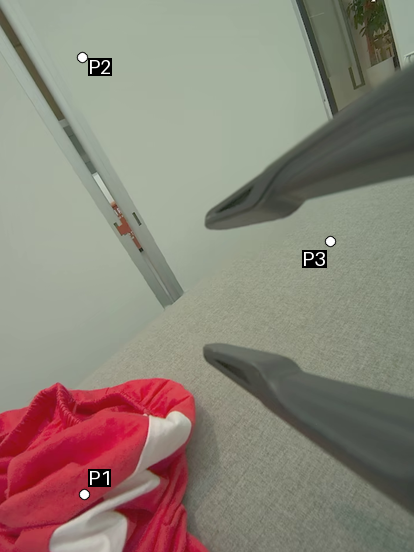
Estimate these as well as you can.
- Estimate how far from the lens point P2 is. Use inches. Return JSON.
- {"value_in": 25.8}
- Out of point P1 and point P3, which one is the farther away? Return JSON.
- {"value": "point P3"}
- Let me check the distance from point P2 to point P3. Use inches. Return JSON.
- {"value_in": 27.2}
